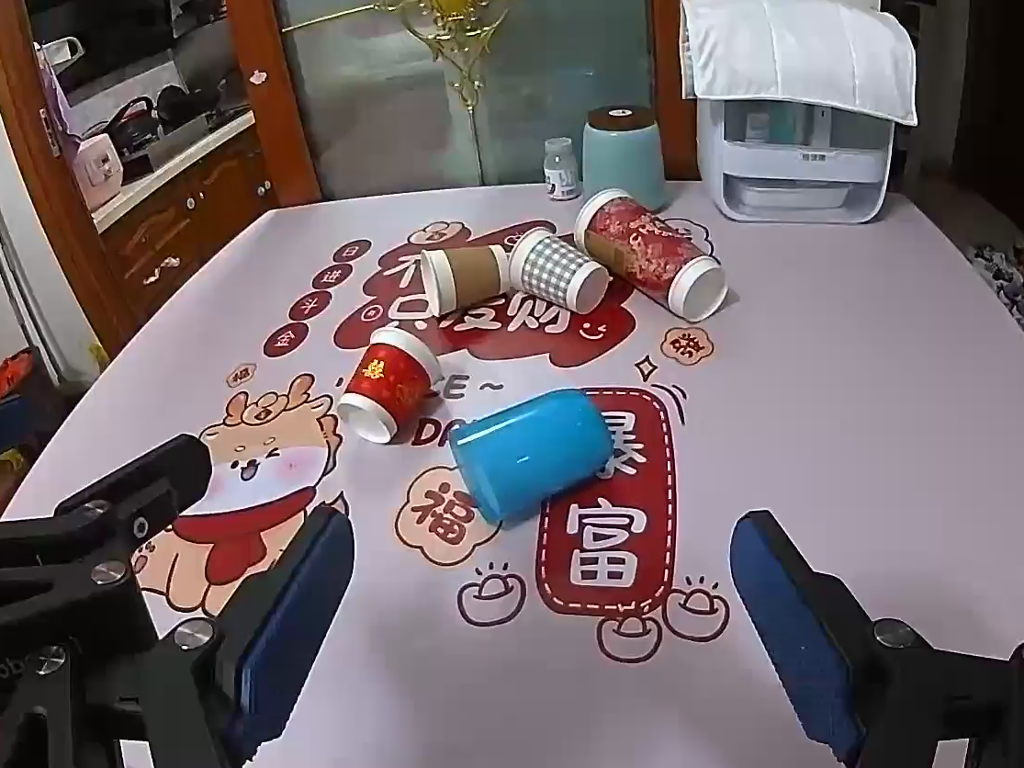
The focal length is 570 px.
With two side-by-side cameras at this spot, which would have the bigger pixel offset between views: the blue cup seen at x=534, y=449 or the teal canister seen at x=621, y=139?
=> the blue cup
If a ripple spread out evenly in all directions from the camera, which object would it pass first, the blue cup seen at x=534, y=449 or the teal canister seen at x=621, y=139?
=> the blue cup
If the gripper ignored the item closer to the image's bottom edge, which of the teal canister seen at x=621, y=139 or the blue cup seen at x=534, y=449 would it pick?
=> the teal canister
